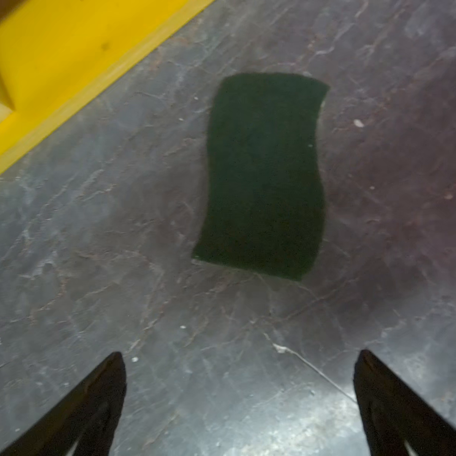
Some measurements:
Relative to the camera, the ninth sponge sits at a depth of 169 millimetres.
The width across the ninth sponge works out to 76 millimetres.
